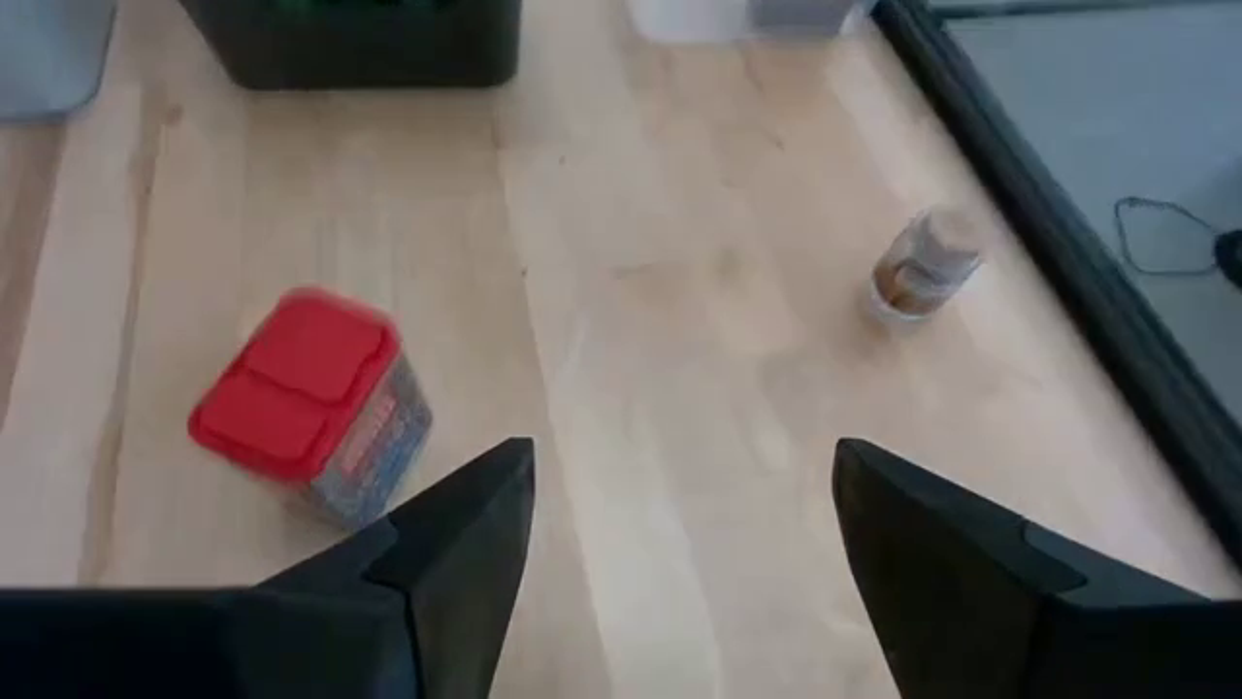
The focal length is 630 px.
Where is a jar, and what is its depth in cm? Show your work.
Position in the image: (922, 263)
Endpoints: (883, 308), (969, 221)
Apparent span = √((969 - 883)² + (308 - 221)²) = 122 px
Actual span ≈ 6.0 cm
Distance from the camera = focal length · actual span / apparent span = 630 · 6.0 / 122 = 31.0 cm
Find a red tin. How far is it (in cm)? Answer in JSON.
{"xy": [309, 404], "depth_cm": 20.6}
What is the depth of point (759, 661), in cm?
25.5
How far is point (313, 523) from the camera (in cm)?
26.5
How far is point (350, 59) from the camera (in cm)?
36.6
